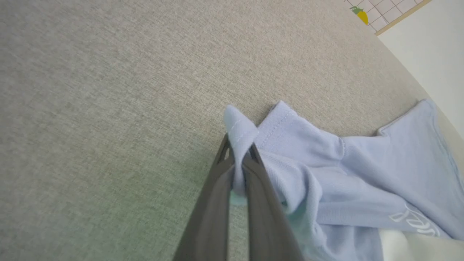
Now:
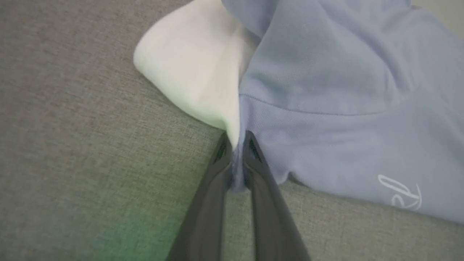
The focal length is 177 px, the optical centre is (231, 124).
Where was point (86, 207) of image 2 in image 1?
[182, 98]
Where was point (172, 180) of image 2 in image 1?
[236, 98]
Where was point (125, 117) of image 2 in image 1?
[212, 52]
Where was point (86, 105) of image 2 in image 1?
[189, 37]
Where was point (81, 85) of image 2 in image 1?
[188, 23]
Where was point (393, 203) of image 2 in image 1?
[362, 154]
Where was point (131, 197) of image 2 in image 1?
[211, 101]
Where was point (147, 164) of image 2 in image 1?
[223, 84]
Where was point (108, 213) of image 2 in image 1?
[196, 106]
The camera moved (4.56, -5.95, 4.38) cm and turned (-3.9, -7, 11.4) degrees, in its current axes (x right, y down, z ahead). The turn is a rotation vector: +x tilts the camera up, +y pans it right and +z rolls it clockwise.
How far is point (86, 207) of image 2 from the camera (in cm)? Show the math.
In image 1: (182, 98)
Lens distortion: too large to triangulate
Depth by eye ~ 7.9 cm
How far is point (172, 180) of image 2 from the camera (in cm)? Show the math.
In image 1: (236, 98)
Lens distortion: small
Corrected for the turn = (236, 98) rotated by (3.9, 7, -11.4) degrees = (251, 83)
Disparity in y = 83 - 180 = -97 px
Pixels from centre = 83 - 124 = -41 px
Depth = (focal length * move down - pixels from centre * move ahead) / disparity = (177 * (-5.95) - (-41) * 4.38) / (-97) = (-1053.15 - (-179.58)) / (-97) = -873.57 / (-97) = 9.0 cm
